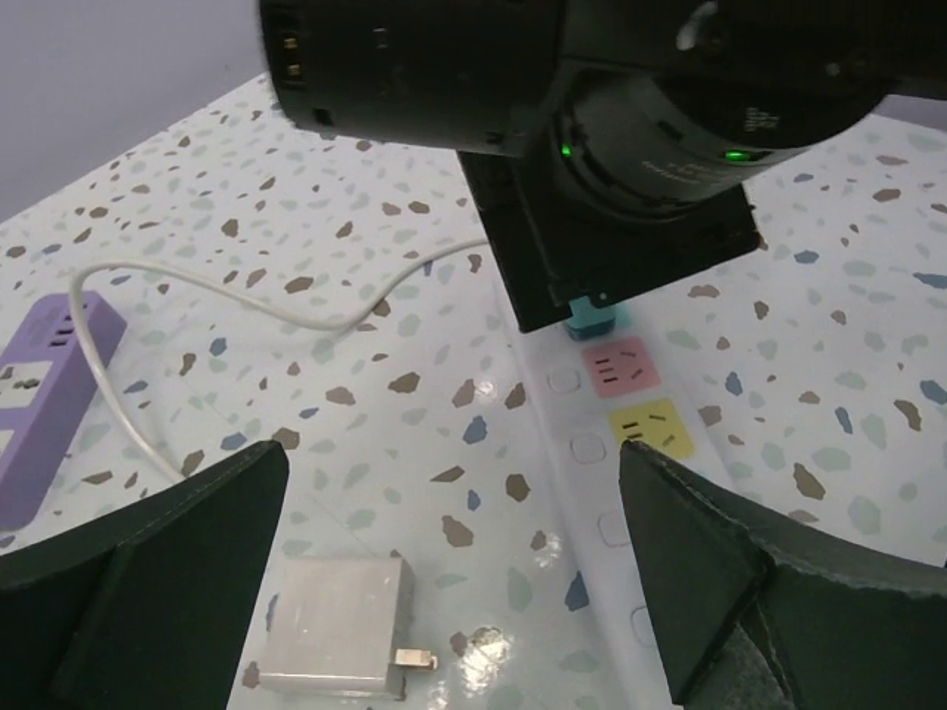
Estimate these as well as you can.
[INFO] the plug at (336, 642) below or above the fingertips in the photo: Below
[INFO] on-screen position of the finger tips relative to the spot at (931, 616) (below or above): Above
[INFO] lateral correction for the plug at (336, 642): Left
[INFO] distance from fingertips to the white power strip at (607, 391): 168 millimeters
